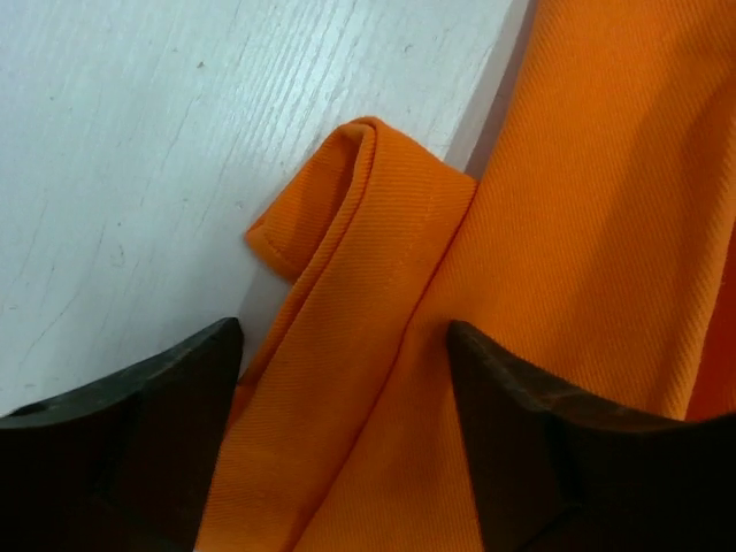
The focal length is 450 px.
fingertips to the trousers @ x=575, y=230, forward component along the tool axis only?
roughly 2.3 centimeters

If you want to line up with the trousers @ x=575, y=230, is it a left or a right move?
right

